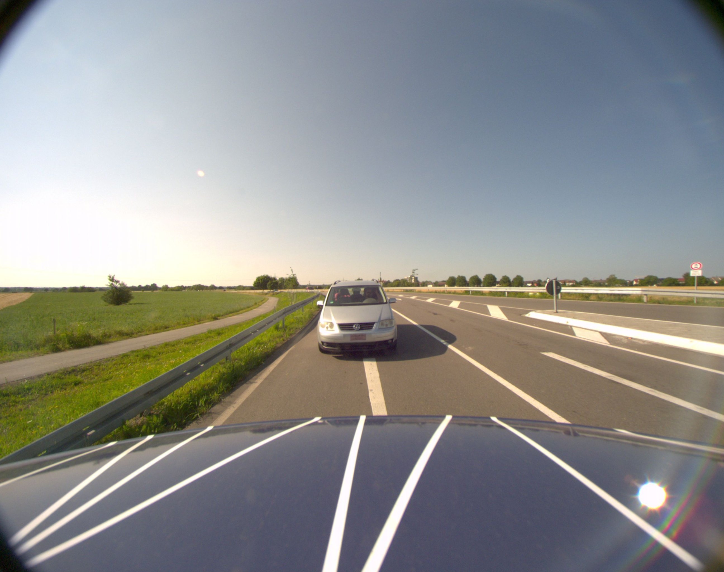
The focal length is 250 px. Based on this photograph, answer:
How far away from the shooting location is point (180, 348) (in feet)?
35.0

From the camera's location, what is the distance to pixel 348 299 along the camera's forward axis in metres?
7.83

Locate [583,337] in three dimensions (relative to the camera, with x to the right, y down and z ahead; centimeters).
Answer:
(593, 131, 685)

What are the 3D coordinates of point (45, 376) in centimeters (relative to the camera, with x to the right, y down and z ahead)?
(-862, 237, 689)

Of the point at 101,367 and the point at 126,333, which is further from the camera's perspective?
the point at 126,333

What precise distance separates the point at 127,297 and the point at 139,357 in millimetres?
63907

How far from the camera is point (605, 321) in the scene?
26.5 feet

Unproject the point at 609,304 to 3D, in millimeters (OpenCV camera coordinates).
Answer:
(13389, 824, 13830)

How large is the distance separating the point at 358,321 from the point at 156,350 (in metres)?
9.54

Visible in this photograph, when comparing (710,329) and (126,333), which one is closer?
(710,329)

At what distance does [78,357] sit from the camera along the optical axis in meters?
9.36

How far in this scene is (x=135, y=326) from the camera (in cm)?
1628

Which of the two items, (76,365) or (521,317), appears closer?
(76,365)

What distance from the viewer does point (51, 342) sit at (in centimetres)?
1072

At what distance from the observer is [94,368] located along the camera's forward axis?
25.0 feet

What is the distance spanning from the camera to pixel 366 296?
280 inches

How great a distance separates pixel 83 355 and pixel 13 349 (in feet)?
10.8

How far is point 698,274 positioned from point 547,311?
1879 centimetres

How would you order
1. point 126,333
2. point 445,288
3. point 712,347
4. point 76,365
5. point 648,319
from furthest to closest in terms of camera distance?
point 445,288
point 126,333
point 648,319
point 76,365
point 712,347

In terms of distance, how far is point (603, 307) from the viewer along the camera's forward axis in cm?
1262

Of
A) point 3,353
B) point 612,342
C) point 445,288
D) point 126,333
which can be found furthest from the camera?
point 445,288

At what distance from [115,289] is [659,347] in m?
76.8

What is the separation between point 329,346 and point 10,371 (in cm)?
1023
